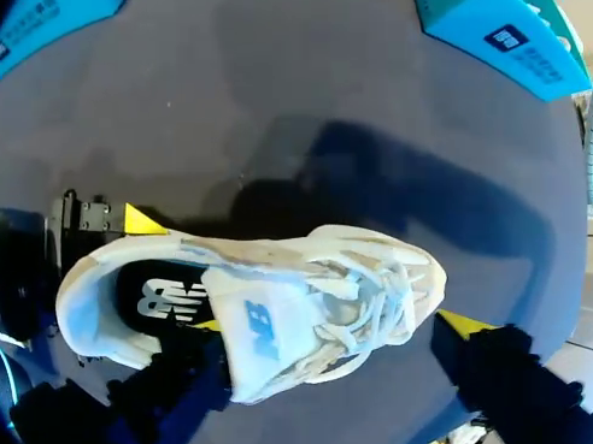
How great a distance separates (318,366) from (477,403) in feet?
0.289

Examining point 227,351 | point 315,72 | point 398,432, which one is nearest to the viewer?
point 227,351

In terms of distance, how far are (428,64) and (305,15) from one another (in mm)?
162

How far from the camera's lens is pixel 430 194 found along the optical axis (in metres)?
0.243

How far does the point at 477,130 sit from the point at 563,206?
1.128ft

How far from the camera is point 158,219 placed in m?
0.199

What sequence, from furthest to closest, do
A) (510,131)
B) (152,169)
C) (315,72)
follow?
1. (510,131)
2. (315,72)
3. (152,169)

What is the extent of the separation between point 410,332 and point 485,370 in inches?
3.94

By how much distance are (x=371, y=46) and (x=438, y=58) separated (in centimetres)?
10.2

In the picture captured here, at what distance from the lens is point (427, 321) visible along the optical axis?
0.247 m

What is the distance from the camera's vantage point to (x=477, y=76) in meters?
0.256

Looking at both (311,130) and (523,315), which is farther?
(523,315)

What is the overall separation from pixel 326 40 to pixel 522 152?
1.142 ft

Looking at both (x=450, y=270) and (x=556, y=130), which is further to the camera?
(x=556, y=130)

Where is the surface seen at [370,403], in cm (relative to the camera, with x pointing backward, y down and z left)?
(-23.7, 21.9, -7.6)

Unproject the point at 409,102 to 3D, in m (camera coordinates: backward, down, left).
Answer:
(-0.236, -0.133, -0.118)

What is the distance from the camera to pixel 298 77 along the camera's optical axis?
0.707 ft

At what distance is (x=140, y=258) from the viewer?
0.405 feet

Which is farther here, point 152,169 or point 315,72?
point 315,72

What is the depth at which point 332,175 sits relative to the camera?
22.4 centimetres

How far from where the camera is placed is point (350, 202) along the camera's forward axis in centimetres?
22.7

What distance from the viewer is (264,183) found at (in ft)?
0.704

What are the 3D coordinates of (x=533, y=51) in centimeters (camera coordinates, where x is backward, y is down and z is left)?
(-18.0, -26.2, -32.7)
